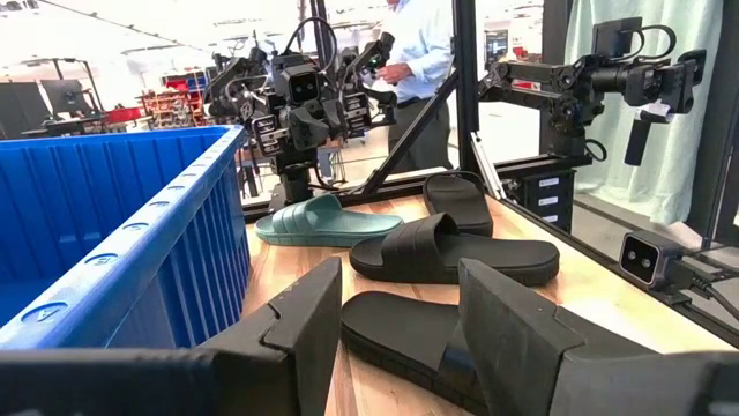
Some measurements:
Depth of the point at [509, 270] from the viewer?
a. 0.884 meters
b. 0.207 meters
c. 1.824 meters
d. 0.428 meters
d. 0.428 meters
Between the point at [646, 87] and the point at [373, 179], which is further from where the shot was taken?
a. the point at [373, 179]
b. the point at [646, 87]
a. the point at [373, 179]
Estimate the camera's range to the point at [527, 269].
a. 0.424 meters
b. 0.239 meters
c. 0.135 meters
a. 0.424 meters
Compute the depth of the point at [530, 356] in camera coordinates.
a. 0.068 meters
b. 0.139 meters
a. 0.068 meters
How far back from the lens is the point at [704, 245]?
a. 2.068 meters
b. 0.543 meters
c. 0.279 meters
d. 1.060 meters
a. 2.068 meters
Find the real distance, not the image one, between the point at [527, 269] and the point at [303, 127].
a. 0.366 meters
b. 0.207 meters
a. 0.366 meters
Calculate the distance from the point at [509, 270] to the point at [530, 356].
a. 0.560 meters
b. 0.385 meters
b. 0.385 meters
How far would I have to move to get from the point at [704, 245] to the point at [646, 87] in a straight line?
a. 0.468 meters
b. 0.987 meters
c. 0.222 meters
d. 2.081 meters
d. 2.081 meters
